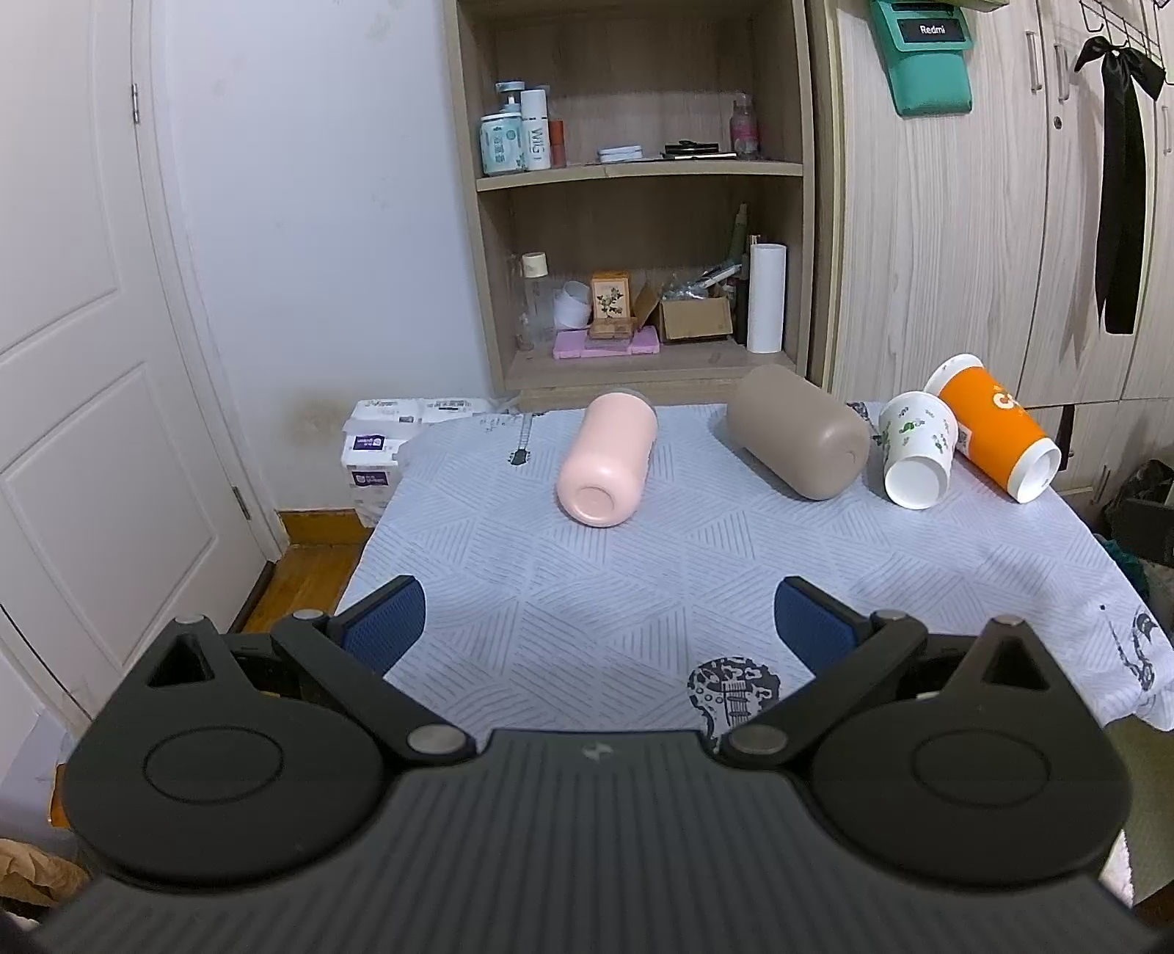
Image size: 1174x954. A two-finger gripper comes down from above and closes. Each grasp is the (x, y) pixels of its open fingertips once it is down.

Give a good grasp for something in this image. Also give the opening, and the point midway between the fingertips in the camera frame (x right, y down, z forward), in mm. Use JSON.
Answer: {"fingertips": [[553, 465], [670, 462]], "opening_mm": 86, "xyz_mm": [13, 7, 400]}

